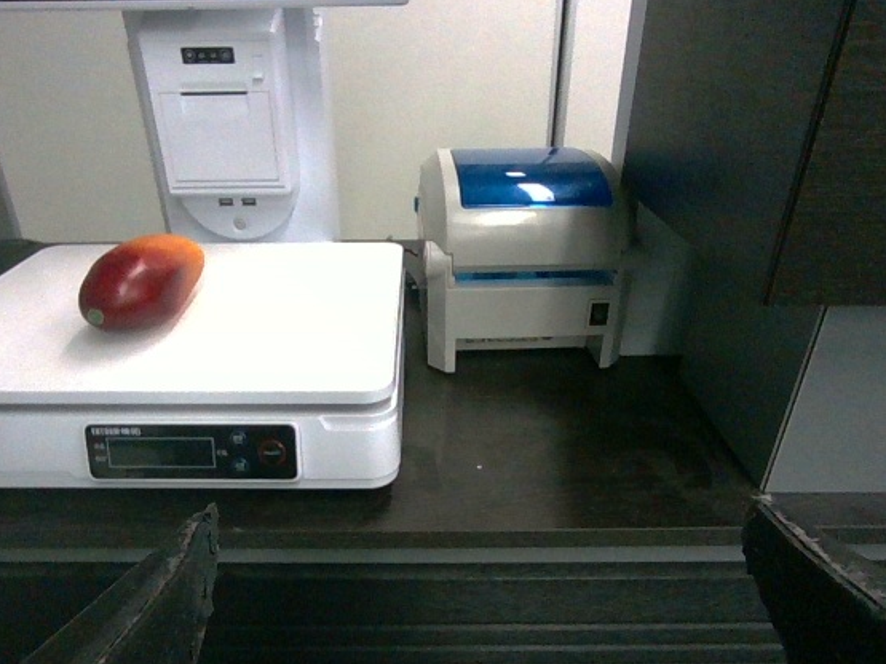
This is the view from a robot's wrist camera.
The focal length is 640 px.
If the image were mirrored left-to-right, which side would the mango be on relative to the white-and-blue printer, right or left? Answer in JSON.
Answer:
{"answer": "right"}
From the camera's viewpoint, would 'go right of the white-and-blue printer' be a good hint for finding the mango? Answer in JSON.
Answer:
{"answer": "no"}
